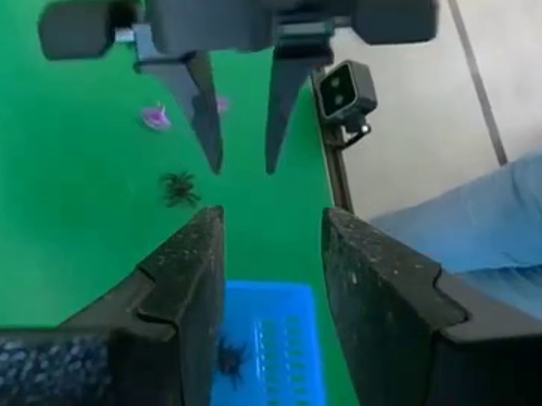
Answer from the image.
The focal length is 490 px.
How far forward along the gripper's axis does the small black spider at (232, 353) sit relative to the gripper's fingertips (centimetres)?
Approximately 15.8 cm
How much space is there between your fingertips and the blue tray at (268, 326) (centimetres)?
Approximately 23.6 cm
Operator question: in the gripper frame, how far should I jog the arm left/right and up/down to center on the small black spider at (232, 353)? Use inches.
0.4 in to the left, 7.3 in down
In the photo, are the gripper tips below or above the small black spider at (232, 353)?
Above
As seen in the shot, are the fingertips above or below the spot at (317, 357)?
Above
